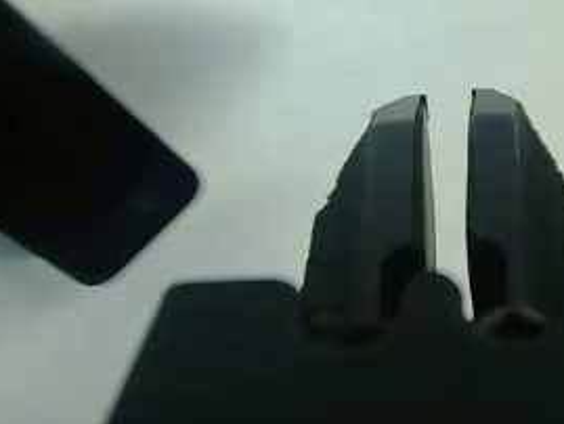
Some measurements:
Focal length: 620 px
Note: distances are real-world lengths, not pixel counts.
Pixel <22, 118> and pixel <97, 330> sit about 5.4 centimetres from each other.
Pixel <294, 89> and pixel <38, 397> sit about 8.2 centimetres from each other.
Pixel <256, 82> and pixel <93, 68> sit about 3.3 centimetres from each other.
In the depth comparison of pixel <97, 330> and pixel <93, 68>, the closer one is pixel <93, 68>.
